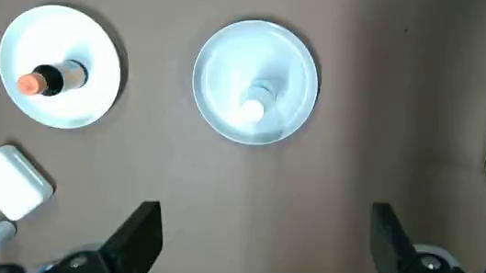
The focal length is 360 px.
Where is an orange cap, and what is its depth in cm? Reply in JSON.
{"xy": [31, 84], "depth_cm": 44.9}
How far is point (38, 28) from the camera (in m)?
0.53
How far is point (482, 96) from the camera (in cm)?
53.6
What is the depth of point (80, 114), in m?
0.55
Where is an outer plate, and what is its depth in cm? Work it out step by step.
Pixel: (50, 33)
Edges: (13, 21), (105, 112)
Size in pixels = √((105 − 13)² + (112 − 21)²) = 129 px
Physical size ≈ 18.5 cm
Depth = focal length × physical size / size in pixels = 360 × 18.5 / 129 = 51.6 cm
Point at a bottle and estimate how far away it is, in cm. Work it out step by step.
Pixel: (51, 79)
Edges: (18, 85), (87, 73)
Size in pixels = √((87 − 18)² + (85 − 73)²) = 70 px
Physical size ≈ 9.4 cm
Depth = focal length × physical size / size in pixels = 360 × 9.4 / 70 = 48.3 cm
